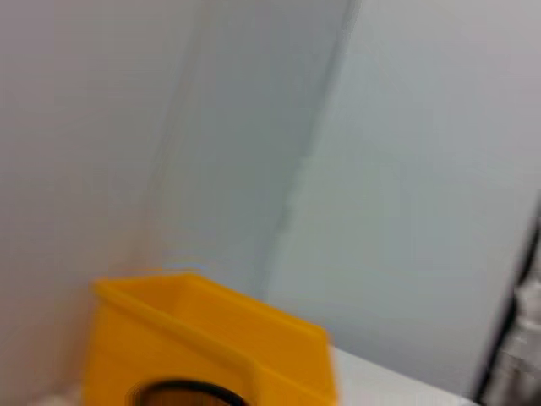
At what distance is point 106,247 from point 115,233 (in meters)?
0.015

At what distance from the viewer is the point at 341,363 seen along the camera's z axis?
77.2 cm

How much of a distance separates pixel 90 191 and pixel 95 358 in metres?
0.154

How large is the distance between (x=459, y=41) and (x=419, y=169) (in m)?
0.213

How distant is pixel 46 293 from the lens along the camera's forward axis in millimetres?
449

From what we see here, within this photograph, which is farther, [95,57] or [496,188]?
[496,188]

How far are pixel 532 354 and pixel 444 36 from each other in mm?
1683

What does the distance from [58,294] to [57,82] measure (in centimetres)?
18.8

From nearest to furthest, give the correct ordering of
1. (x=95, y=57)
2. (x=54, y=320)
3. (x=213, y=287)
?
(x=95, y=57)
(x=54, y=320)
(x=213, y=287)

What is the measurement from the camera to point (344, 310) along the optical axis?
889 millimetres

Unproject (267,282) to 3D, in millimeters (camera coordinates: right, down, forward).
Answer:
(5, 138, 920)

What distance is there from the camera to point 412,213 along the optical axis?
33.69 inches

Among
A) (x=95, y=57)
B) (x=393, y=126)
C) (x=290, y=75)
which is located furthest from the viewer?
(x=393, y=126)

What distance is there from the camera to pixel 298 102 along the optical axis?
80.7 cm

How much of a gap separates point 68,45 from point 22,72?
0.044m

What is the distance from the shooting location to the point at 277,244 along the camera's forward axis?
2.990ft

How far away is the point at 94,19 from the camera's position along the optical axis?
40.4 centimetres

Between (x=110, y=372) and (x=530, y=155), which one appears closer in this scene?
(x=110, y=372)

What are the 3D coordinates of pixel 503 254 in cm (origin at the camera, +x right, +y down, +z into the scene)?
(38.2, 7.9, 83.4)

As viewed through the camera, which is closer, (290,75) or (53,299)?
(53,299)

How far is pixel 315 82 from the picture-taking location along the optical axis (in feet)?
2.761

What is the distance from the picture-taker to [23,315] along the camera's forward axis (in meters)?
0.433

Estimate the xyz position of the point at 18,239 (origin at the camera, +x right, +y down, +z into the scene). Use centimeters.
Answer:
(-19.2, 2.7, 40.5)
